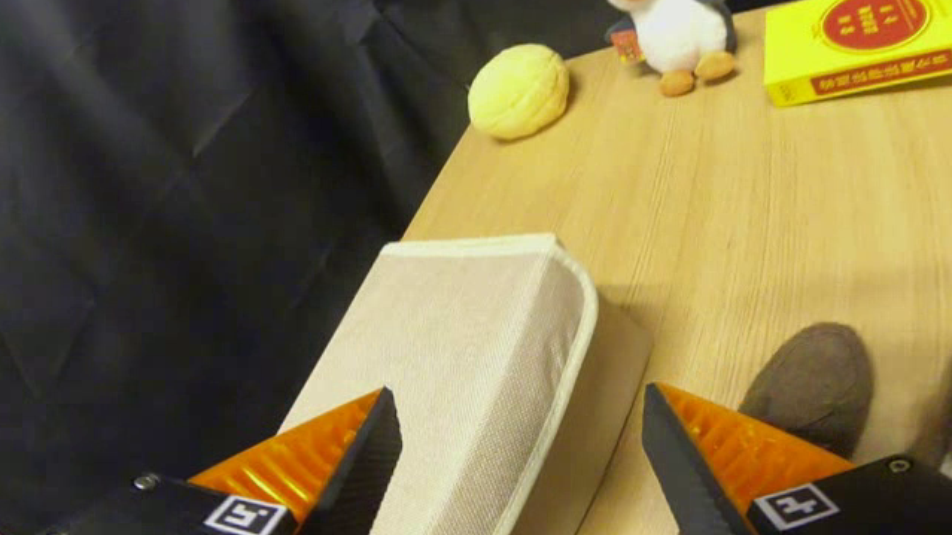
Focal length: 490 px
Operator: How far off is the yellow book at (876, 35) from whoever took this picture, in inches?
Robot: 15.3
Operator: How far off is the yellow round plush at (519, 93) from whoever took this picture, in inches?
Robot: 27.3
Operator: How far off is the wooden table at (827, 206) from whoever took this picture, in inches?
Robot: 14.9
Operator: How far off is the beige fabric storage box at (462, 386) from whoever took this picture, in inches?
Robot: 10.1
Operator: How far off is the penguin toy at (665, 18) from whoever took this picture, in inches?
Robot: 22.4
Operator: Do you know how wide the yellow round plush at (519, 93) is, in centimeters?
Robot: 17.1
